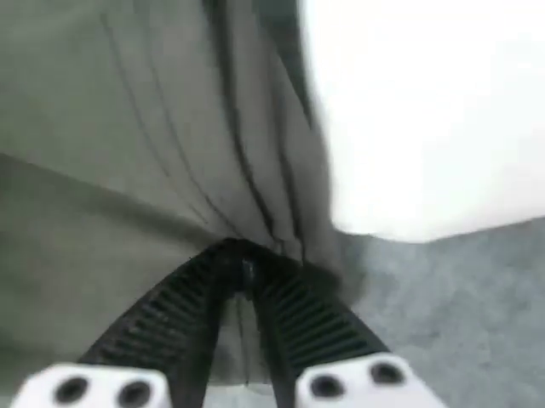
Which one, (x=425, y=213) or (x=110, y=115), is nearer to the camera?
(x=425, y=213)

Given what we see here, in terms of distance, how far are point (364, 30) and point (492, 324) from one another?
4.31 inches

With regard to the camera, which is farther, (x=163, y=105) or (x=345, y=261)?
(x=345, y=261)

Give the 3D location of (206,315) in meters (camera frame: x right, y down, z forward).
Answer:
(-0.015, 0.029, 0.097)

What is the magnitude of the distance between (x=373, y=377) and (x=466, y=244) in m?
0.06

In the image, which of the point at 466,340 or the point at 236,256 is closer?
the point at 236,256

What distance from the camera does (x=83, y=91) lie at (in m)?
0.10

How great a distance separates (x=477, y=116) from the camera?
8.1 centimetres

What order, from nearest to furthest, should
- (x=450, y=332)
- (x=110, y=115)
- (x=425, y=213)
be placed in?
1. (x=425, y=213)
2. (x=110, y=115)
3. (x=450, y=332)

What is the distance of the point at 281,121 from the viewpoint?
0.10m

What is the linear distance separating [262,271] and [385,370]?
46mm

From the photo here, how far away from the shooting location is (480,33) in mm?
77

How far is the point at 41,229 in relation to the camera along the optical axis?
0.398ft

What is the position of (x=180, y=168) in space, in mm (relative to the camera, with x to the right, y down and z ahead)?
(-25, -9, 112)

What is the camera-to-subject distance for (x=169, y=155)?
0.11 metres

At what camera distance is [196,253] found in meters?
0.12

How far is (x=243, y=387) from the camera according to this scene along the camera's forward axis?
152mm

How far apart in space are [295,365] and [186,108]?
0.07m

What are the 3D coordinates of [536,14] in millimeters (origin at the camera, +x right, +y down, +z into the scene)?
(52, -36, 74)

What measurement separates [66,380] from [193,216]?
5.5 centimetres

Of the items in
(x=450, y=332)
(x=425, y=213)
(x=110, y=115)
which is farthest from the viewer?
(x=450, y=332)

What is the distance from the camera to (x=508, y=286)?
12.7 cm

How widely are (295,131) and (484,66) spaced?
0.04m
